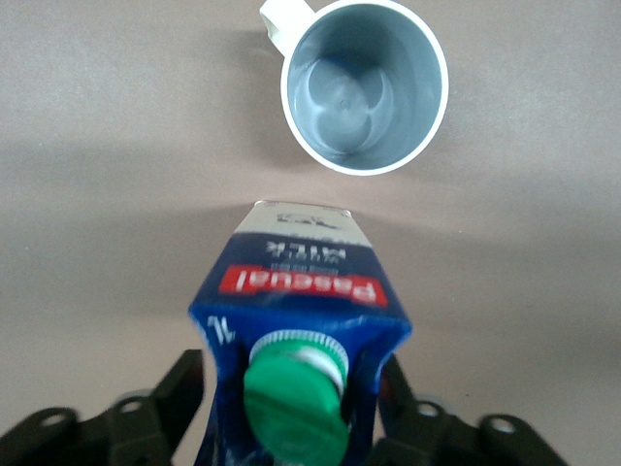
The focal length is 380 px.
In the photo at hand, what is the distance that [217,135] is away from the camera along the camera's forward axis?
10.96 inches

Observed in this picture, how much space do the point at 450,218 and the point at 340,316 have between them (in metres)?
0.213

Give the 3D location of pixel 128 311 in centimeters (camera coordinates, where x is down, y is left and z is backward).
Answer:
(6.2, 15.5, -31.3)

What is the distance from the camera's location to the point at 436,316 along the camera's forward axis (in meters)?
0.322

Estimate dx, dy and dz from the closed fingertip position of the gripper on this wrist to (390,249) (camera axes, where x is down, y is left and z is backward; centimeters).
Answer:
(-5.2, -7.3, -14.1)

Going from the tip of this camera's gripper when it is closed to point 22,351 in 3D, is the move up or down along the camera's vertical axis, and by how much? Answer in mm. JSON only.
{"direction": "down", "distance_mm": 37}

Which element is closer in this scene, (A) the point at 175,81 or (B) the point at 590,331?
(A) the point at 175,81

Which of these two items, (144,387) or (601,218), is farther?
(144,387)

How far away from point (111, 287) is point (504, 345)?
0.341 meters

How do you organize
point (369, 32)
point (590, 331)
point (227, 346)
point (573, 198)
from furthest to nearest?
point (590, 331), point (573, 198), point (369, 32), point (227, 346)

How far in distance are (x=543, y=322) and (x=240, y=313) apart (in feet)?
1.026

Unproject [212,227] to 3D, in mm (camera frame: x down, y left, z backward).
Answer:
(-7, 80, -297)

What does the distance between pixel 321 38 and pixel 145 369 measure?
0.981 feet

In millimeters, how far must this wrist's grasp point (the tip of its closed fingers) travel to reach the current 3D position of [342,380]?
57

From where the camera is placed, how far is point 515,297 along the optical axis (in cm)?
31.9

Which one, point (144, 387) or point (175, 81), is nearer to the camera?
point (175, 81)

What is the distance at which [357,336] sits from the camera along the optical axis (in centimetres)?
11.7

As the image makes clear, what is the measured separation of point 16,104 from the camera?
0.269 meters

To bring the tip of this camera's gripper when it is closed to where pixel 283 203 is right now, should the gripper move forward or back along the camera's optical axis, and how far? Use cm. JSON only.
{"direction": "forward", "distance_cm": 11.9}

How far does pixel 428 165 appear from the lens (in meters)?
0.288

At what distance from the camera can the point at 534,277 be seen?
1.033 ft

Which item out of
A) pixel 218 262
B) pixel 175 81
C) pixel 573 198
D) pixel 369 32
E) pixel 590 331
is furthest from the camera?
pixel 590 331

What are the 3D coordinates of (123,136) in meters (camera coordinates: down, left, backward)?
(-0.075, 0.141, -0.277)

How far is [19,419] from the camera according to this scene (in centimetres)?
33.9

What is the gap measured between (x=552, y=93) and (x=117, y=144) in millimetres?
326

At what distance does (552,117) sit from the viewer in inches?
11.10

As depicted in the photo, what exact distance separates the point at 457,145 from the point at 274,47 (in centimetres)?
15.3
